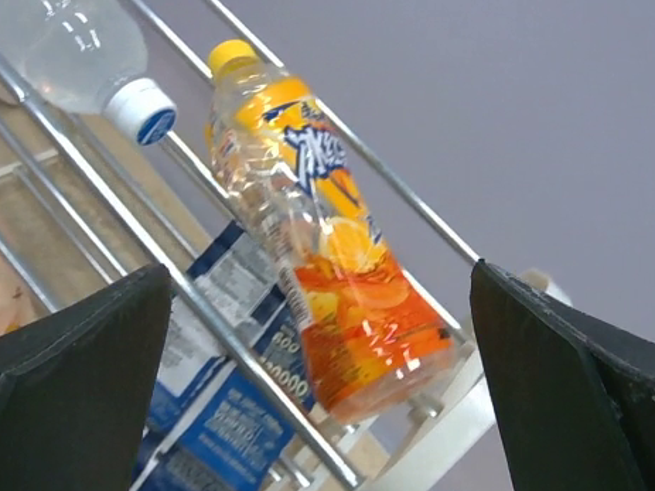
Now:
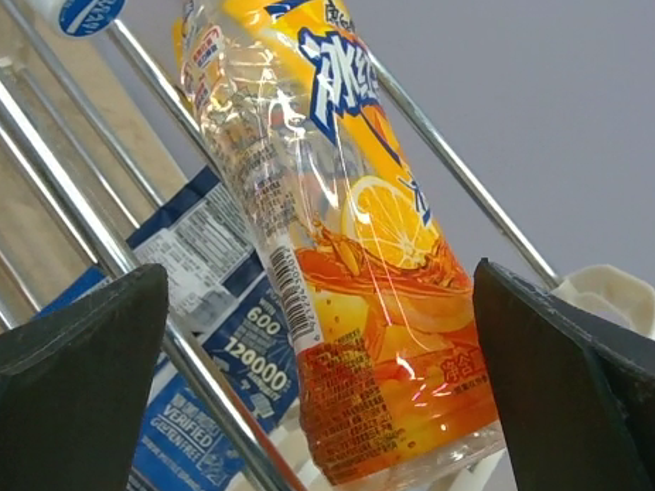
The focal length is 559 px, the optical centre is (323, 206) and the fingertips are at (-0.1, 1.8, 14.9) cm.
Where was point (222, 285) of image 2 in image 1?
[250, 316]
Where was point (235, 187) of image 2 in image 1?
[254, 232]
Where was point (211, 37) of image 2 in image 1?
[229, 137]
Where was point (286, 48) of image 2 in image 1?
[277, 140]
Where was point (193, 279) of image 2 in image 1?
[226, 313]
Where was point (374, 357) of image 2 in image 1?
[342, 326]
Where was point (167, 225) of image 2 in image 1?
[203, 273]
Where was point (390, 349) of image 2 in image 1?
[352, 320]
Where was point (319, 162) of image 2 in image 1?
[305, 210]
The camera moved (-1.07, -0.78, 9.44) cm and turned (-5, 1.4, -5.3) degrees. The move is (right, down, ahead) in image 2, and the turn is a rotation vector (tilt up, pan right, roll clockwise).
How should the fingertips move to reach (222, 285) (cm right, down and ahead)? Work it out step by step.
Same point in image 1: (250, 316)
Lens distortion: small
Without the rotation = (250, 316) rotated by (5, -1.4, 5.3) degrees = (230, 259)
Disparity in y = 259 - 285 = -26 px
Pixels from centre = 259 - 206 = 53 px
Depth = (focal length × move down - pixels from centre × move ahead) / disparity = (559 × (-0.78) - 53 × 9.44) / (-26) = (-436.02 - 500.32) / (-26) = -936.34 / (-26) = 36.0 cm
Right of the camera = (x - centre x) × depth / focal length = (222 - 323) × 36.0 / 559 = -6.5 cm
Down from the camera = (y - centre y) × depth / focal length = (285 - 206) × 36.0 / 559 = 5.1 cm
From the fingertips = (right, down, depth) - fingertips = (-6.5, 5.1, 36.0) - (-0.1, 1.8, 14.9) = (-6.4, 3.3, 21.1) cm
Between the fingers? no
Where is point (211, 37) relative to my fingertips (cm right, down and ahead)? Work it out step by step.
Same point in image 1: (229, 137)
Lens distortion: small
Without the rotation = (229, 137) rotated by (5, -1.4, 5.3) degrees = (223, 77)
Disparity in y = 77 - 37 = 40 px
Pixels from centre = 77 - 206 = -129 px
Depth = (focal length × move down - pixels from centre × move ahead) / disparity = (559 × (-0.78) - (-129) × 9.44) / 40 = (-436.02 - (-1217.76)) / 40 = 781.74 / 40 = 19.5 cm
Right of the camera = (x - centre x) × depth / focal length = (211 - 323) × 19.5 / 559 = -3.9 cm
Down from the camera = (y - centre y) × depth / focal length = (37 - 206) × 19.5 / 559 = -5.9 cm
From the fingertips = (right, down, depth) - fingertips = (-3.9, -5.9, 19.5) - (-0.1, 1.8, 14.9) = (-3.8, -7.7, 4.6) cm
Between the fingers? no
